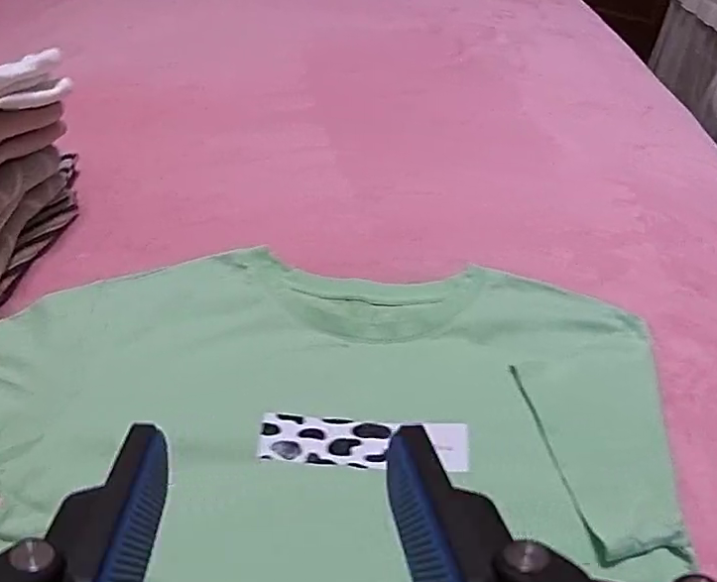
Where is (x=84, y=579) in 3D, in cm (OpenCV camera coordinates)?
(-3.6, 4.0, 7.1)

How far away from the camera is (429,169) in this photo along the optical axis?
656 mm

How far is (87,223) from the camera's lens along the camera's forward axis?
1.876 feet

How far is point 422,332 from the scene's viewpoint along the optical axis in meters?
0.470

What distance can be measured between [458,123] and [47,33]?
858 mm

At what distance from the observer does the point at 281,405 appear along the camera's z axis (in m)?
0.415

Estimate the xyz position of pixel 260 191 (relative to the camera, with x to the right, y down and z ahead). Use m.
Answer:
(-0.099, -0.102, 0.612)

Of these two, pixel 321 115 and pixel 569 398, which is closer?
pixel 569 398

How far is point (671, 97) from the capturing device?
856mm

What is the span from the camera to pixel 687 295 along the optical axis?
514 mm

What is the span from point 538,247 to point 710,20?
1380mm

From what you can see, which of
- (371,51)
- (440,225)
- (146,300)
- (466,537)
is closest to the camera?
(466,537)

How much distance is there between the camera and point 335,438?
399 millimetres

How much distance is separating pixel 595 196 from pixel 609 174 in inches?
2.31

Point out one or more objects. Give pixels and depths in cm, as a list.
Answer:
- light green T-shirt (274,350): 45.1 cm
- pink bed cover (373,92): 80.3 cm

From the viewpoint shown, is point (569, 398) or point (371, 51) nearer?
point (569, 398)

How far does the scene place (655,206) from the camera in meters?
0.619

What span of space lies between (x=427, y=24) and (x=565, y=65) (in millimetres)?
276
